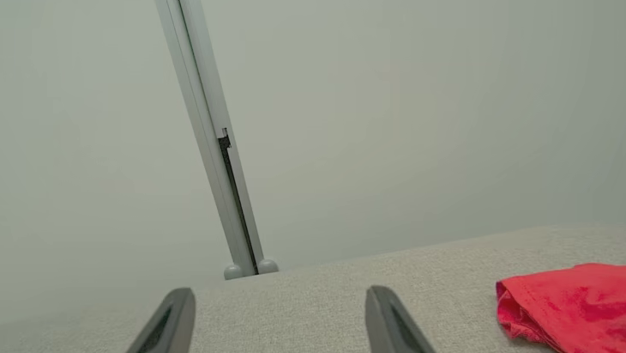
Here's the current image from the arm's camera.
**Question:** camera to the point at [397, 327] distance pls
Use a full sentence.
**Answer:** From where the picture was taken, the point at [397, 327] is about 89 mm away.

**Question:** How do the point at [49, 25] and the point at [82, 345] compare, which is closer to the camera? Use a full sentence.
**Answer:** Comparing the point at [49, 25] and the point at [82, 345], the smaller distance from the camera belongs to the point at [82, 345].

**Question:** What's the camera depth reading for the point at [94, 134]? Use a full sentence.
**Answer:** The distance between the lens and the point at [94, 134] is 754 mm.

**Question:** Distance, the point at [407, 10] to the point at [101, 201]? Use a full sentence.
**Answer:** Taking depth into account, the point at [407, 10] and the point at [101, 201] are 625 mm apart.

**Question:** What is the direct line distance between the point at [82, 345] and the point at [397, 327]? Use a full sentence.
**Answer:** Going straight from the point at [82, 345] to the point at [397, 327] covers 393 mm.

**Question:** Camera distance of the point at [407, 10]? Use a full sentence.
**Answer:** Relative to the camera, the point at [407, 10] sits at a depth of 732 mm.

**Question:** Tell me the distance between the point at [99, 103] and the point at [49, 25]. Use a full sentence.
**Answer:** The 3D distance between the point at [99, 103] and the point at [49, 25] comes to 138 mm.

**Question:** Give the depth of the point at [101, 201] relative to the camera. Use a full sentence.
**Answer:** Seen from the camera, the point at [101, 201] lies at a depth of 782 mm.

